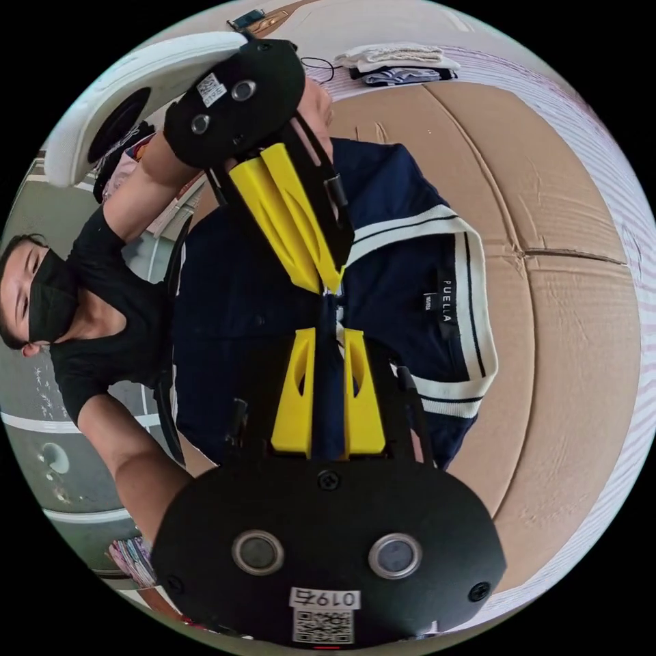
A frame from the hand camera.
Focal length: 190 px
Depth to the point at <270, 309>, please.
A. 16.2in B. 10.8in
B
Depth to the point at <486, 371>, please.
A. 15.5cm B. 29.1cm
A
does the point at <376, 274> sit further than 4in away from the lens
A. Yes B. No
A
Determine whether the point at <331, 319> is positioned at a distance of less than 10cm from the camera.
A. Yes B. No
B
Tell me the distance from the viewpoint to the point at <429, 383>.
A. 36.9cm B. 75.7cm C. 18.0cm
C
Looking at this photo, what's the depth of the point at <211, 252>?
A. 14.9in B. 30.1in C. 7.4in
A
